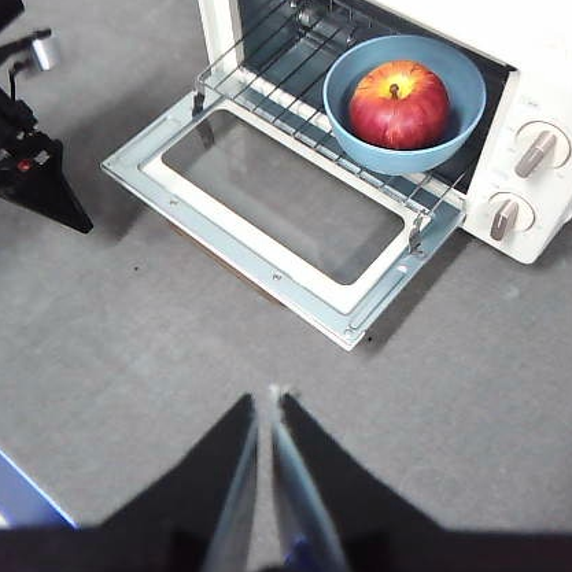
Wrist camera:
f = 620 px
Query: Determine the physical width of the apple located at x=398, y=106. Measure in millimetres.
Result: 73 millimetres
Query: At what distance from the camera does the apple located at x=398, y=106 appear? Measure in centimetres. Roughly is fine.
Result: 45 centimetres
